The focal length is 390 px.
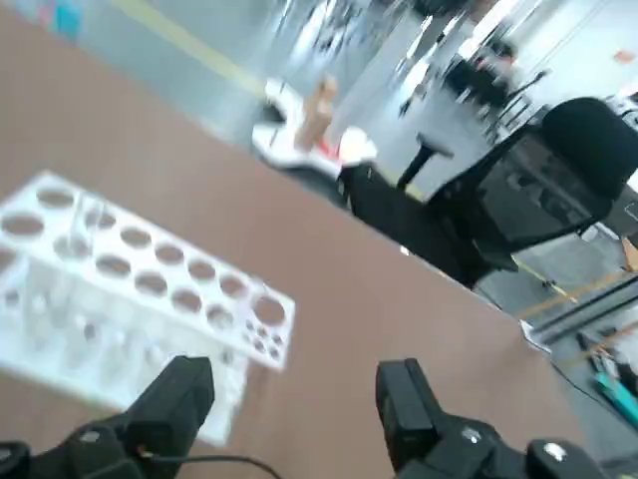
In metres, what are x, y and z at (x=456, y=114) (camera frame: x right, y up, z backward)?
(1.951, 1.884, -5.596)

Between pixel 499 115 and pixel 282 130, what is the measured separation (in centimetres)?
520.3

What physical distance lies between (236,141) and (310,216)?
5.035 ft

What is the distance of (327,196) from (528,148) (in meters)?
1.011

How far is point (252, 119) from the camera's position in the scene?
87.95 inches

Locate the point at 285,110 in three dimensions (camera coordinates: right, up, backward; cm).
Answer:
(-21.2, 77.4, -223.5)

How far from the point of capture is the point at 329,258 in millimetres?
573

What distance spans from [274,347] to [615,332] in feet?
10.898

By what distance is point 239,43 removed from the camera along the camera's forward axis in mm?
2798

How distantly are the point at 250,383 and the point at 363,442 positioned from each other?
14.1 centimetres

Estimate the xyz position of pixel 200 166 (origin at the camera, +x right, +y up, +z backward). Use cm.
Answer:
(-16.9, 10.8, -53.8)

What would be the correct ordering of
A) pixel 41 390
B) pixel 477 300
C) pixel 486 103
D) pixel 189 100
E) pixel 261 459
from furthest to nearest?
pixel 486 103 → pixel 189 100 → pixel 477 300 → pixel 261 459 → pixel 41 390

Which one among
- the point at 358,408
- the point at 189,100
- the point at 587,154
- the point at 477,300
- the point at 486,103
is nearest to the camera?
the point at 358,408

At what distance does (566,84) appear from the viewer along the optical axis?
5.647 m

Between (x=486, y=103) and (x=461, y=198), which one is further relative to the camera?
(x=486, y=103)

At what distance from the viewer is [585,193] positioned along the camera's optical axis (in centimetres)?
130.3

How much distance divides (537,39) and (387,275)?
23.405ft

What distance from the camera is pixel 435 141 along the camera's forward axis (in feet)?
5.273

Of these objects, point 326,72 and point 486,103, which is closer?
point 326,72

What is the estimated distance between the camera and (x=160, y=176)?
484 mm

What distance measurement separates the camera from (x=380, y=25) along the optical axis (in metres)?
5.349

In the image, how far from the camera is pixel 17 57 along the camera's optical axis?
0.470 metres

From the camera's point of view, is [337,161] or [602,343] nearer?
[337,161]
